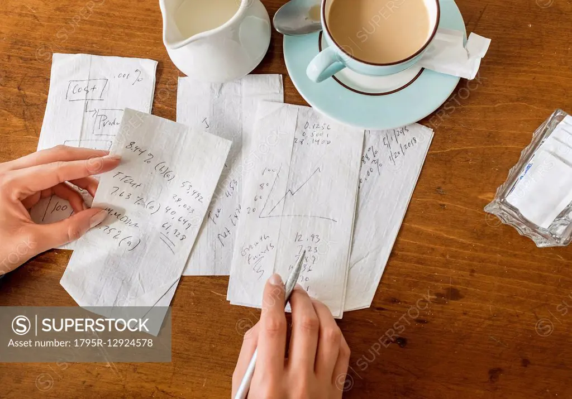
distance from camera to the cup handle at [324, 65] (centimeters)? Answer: 43.0 centimetres
